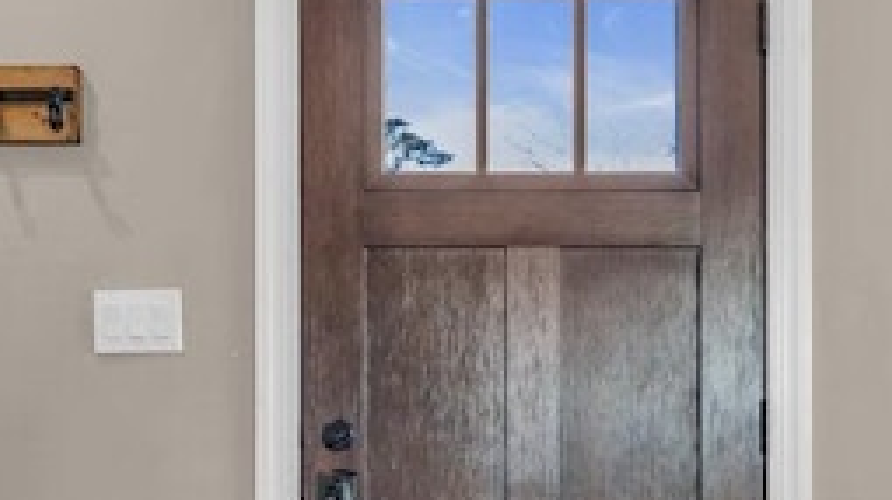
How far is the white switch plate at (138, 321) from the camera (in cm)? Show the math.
Opposite edges: (91, 321), (184, 321)
Real size ≈ 17.6 cm
Size in the image = 184 − 91 = 93 px
Focal length ≈ 1350 px
Distance from the camera = focal length × real size / size in the image = 1350 × 17.6 / 93 = 255.5 cm
